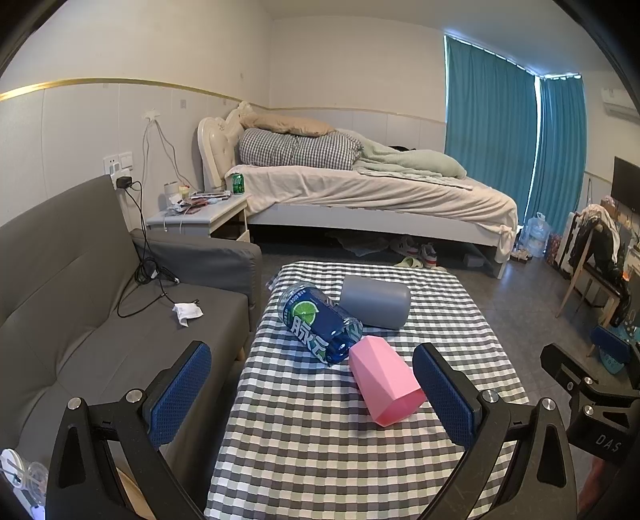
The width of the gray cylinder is seven centimetres.
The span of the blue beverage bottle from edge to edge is seven centimetres.
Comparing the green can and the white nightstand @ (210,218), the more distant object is the green can.
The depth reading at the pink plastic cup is twenty centimetres.
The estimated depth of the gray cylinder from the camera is thirty-four centimetres.
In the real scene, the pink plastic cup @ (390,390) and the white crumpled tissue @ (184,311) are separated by sixty-one centimetres, point to point.
